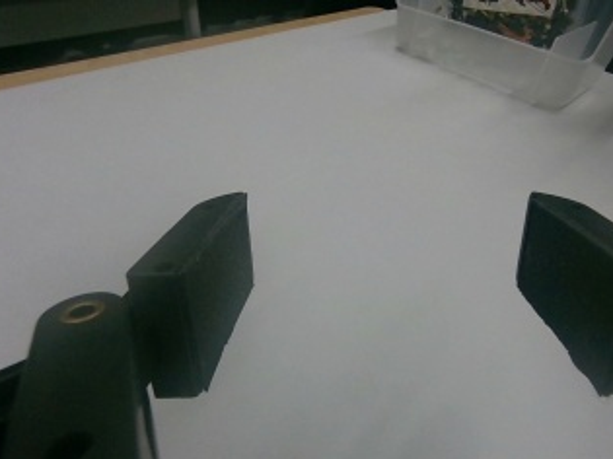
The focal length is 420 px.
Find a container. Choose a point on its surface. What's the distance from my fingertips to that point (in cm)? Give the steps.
Where the fingertips would meet: at (378, 215), depth ≈ 10.8 cm
Container: at (541, 74), depth ≈ 41.1 cm
Ahead = object depth − fingertip depth = 41.1 − 10.8 = 30.3 cm
Right of the fingertips ≈ 17.3 cm
Down from the fingertips ≈ -15.1 cm
Straight-line distance = √(ahead² + right² + down²) = √(30.3² + 17.3² + (-15.1)²) = 38.0 cm
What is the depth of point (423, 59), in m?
0.491
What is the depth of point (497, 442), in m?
0.170
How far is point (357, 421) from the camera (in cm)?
17.0
